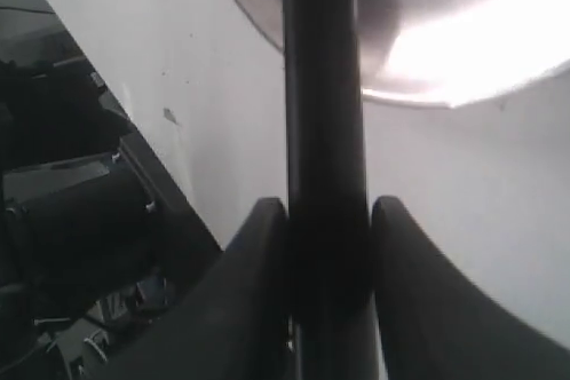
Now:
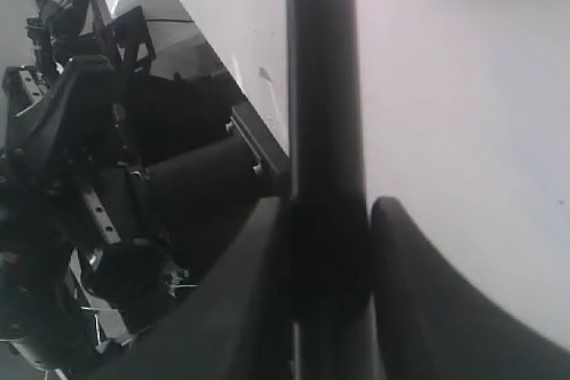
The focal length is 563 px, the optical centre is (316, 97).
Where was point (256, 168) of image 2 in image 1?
[150, 207]
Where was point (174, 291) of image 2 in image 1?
[50, 339]
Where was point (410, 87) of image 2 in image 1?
hidden
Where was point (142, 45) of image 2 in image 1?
out of view
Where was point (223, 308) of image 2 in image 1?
on the gripper
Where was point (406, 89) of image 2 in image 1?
hidden
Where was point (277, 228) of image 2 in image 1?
on the gripper
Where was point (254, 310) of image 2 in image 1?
on the gripper
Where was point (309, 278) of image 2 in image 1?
on the gripper
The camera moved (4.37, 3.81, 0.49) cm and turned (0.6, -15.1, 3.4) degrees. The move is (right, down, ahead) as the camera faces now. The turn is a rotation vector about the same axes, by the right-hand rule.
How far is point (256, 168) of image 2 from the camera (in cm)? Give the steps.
Match in image 1: (150, 207)
Lens distortion: small
Corrected for the turn = (150, 207) rotated by (-0.6, 15.1, -3.4) degrees = (309, 214)
Shift in x = 309 - 256 = 53 px
Pixels from centre = 309 - 316 = -7 px
Depth = (focal length * move right - pixels from centre * move ahead) / shift = (563 * 4.37 - (-7) * 0.49) / 53 = (2460.31 - (-3.43)) / 53 = 2463.74 / 53 = 46.5 cm
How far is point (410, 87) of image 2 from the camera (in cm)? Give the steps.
Match in image 1: hidden, so can't triangulate
Depth by eye ≈ 21.9 cm
